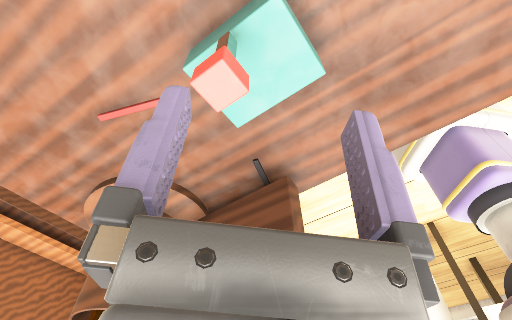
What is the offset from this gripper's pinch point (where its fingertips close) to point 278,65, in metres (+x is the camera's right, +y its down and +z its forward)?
(0.021, -0.093, 0.223)

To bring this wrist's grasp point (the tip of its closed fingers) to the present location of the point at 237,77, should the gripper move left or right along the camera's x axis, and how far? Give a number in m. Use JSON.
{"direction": "left", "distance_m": 0.021}

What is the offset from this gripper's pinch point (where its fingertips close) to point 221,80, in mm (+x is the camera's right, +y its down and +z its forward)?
(-34, -44, 107)

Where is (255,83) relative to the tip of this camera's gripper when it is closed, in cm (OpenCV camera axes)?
(-0.7, -7.6, 23.8)

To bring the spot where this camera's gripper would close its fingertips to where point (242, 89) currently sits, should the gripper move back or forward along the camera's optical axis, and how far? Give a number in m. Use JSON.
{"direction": "forward", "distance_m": 0.112}

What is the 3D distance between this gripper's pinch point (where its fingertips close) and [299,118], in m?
0.354

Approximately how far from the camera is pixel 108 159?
1.735 feet

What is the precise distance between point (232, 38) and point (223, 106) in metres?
0.103

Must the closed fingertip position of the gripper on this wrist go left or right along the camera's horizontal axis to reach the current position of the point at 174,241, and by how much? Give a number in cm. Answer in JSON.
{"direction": "left", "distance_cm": 2.5}

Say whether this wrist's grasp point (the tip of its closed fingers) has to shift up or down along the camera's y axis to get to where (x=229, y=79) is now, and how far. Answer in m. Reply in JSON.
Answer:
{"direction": "up", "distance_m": 0.044}

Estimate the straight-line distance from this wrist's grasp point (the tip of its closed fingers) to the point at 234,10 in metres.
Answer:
0.292

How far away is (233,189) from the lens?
584 mm

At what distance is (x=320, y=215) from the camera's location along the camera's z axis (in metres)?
1.883

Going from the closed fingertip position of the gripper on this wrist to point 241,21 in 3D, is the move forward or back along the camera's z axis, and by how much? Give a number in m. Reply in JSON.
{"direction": "forward", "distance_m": 0.191}

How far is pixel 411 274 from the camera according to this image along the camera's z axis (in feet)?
0.225

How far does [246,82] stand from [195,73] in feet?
0.142

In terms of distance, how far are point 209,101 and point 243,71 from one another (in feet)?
0.132

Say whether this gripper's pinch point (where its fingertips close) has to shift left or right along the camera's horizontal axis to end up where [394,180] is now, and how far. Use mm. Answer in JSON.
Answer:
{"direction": "right", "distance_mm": 41}

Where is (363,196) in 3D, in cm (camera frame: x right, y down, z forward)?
(3.8, 1.3, 10.3)

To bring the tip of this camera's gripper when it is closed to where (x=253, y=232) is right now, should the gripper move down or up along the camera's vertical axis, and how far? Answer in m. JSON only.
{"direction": "down", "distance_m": 0.038}
